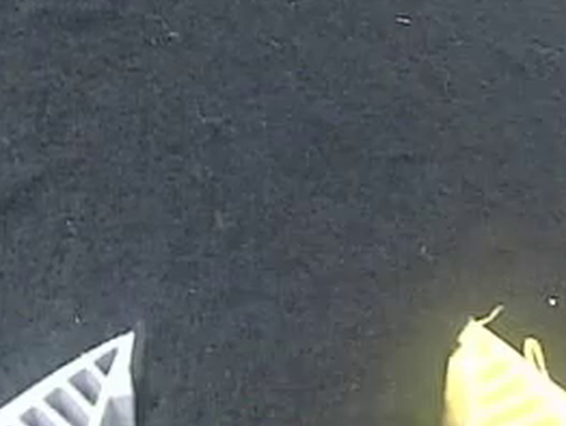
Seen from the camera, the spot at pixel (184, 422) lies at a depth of 20.1cm.
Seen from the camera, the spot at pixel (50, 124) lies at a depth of 23.3cm.
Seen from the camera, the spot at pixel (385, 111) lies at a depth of 25.8cm.
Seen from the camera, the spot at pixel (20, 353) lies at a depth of 20.1cm.
